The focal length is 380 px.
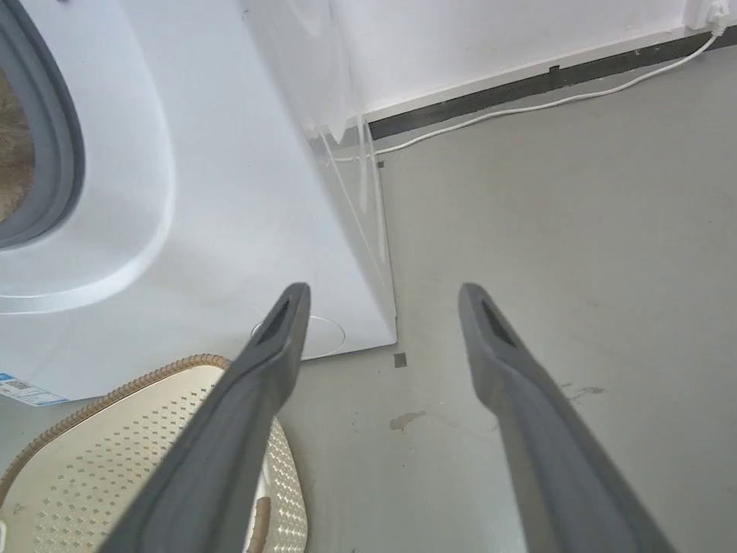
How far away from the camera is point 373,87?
0.76 m

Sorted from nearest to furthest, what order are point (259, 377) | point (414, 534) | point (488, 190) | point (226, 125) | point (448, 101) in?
1. point (259, 377)
2. point (226, 125)
3. point (414, 534)
4. point (488, 190)
5. point (448, 101)

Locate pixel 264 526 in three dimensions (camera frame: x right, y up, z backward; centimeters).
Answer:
(-8.2, -19.5, -29.1)

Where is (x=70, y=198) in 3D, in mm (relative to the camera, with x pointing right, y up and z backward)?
(-253, 66, -312)

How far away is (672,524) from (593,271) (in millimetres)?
301

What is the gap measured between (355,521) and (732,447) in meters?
0.40

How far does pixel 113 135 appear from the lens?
268 millimetres

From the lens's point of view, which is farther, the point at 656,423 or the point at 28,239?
the point at 656,423

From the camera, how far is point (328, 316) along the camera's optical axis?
432 millimetres

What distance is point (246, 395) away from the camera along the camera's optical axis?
0.07 meters

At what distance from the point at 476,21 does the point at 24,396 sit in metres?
0.98

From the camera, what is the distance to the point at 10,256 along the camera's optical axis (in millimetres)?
357

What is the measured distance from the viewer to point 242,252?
34.0 centimetres

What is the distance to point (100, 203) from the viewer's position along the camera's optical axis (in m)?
0.31

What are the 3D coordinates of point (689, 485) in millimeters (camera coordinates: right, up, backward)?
(313, -205, -351)

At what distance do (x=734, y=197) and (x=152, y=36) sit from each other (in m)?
0.72

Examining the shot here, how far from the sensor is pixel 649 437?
38.5 cm

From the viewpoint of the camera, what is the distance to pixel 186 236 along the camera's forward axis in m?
0.32

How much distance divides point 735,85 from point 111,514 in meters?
1.21

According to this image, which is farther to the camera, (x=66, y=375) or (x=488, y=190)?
(x=488, y=190)

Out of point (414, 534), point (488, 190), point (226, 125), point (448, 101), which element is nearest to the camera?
point (226, 125)

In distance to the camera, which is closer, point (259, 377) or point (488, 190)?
point (259, 377)

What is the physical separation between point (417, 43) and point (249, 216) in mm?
584
